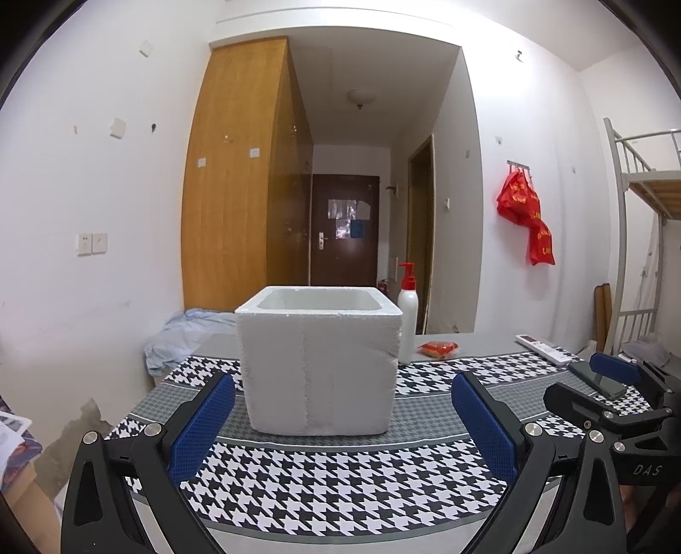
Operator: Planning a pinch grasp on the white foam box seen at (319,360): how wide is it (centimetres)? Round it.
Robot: 17cm
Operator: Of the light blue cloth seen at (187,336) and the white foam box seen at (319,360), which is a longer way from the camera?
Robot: the light blue cloth
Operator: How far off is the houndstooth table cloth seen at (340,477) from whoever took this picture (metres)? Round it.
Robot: 0.23m
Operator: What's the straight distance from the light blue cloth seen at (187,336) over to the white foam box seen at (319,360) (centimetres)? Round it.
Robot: 121cm
